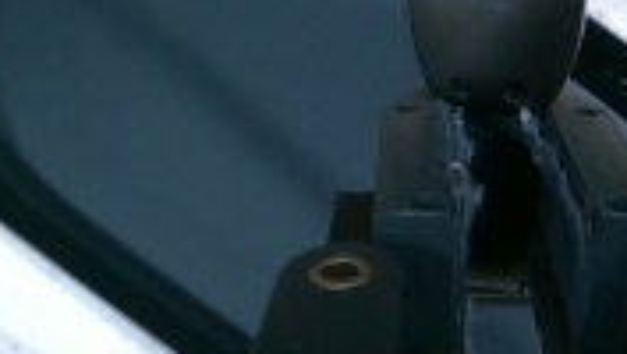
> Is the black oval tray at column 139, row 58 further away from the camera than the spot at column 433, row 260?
Yep.
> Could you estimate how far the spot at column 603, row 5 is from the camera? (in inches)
10.1 in.
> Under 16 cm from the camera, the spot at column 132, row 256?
Nope.
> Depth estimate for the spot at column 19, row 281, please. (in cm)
It's about 27.8 cm away.
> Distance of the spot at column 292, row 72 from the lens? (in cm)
26.8 cm.
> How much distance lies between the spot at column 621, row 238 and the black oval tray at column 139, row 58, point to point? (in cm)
Close to 22.7 cm.
